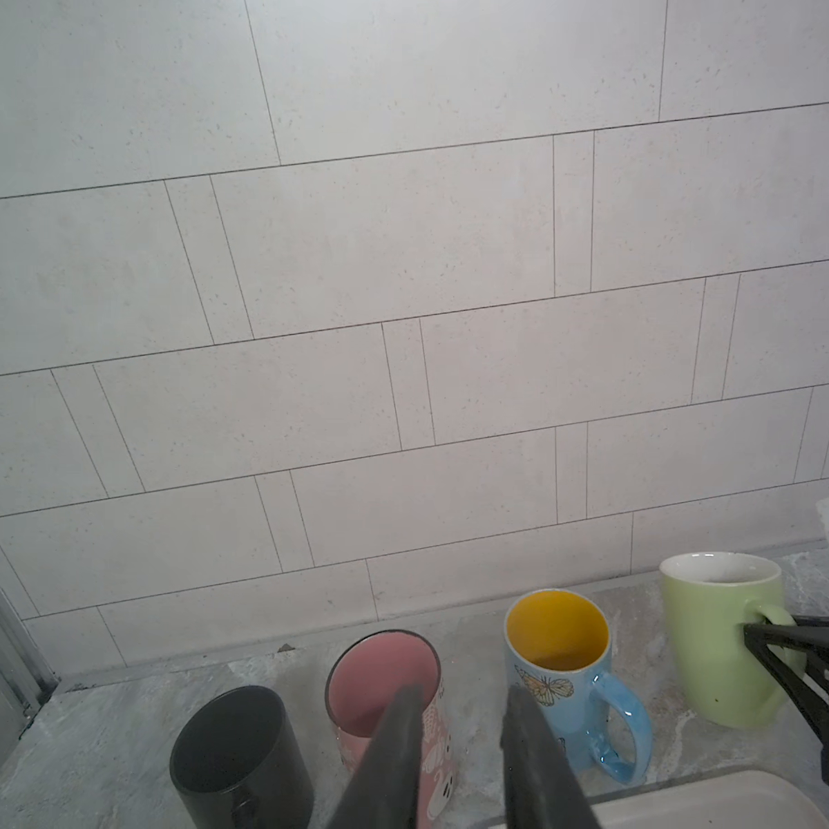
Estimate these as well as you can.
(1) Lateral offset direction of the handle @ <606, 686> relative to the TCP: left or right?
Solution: Right.
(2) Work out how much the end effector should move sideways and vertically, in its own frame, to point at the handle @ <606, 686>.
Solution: 112 millimeters right, 212 millimeters down.
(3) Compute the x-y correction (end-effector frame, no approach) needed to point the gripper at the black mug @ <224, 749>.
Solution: 186 millimeters left, 289 millimeters down.
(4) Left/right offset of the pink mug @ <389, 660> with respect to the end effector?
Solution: 52 millimeters left.
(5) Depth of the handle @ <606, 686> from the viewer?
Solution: Roughly 337 millimeters.
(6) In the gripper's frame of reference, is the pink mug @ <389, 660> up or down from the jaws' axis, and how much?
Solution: 235 millimeters down.
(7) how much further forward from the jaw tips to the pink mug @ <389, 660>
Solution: Roughly 206 millimeters.
